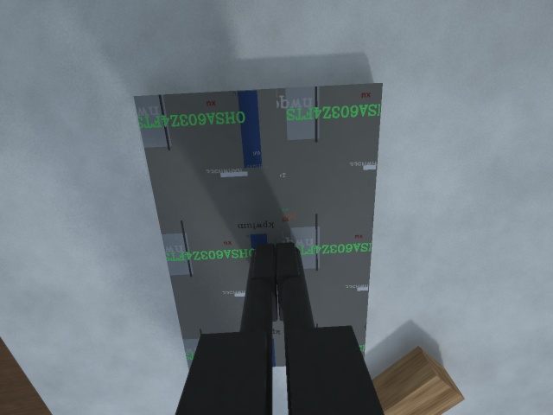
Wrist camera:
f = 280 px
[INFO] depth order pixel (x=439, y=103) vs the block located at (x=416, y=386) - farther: The block located at (x=416, y=386).
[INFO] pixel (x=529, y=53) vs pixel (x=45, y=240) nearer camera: Pixel (x=529, y=53).
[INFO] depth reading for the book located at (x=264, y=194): 16 cm.
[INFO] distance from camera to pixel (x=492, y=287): 20 cm.
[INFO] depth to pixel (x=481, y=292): 20 cm.
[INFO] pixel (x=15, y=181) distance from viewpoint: 17 cm.
